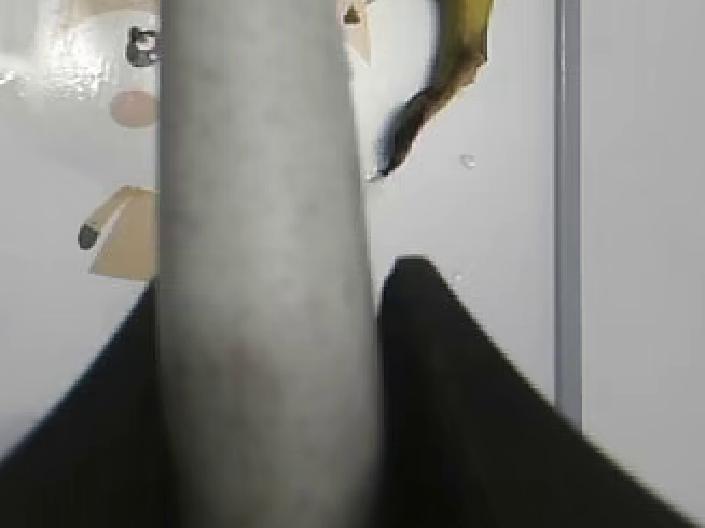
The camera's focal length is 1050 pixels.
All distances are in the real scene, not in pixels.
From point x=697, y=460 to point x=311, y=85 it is 27.4 cm.
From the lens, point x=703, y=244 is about 33.4 cm away.
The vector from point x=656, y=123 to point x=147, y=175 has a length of 15.6 cm.
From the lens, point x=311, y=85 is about 9.7 cm away.
